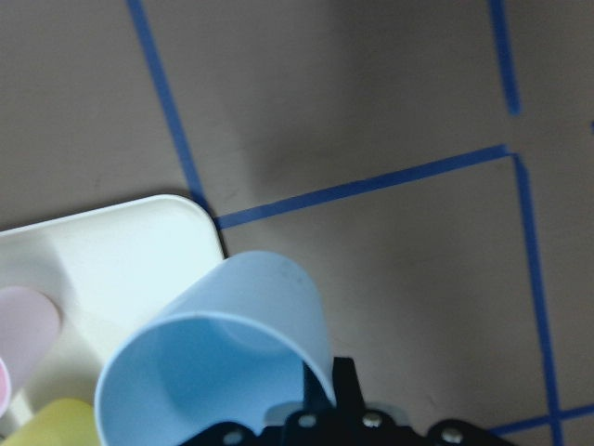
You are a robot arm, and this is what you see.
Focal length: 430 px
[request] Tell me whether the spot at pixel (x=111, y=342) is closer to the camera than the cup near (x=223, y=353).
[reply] no
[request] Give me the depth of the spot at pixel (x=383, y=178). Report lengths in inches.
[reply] Maybe 12.7 inches.
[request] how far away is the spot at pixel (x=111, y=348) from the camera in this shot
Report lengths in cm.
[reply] That's 34.8 centimeters.
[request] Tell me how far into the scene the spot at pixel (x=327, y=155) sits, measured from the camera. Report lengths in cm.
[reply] Looks like 31.7 centimeters.
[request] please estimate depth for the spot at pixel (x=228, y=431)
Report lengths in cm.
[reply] About 10.5 centimeters from the camera.
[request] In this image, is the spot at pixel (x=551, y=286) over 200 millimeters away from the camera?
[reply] yes
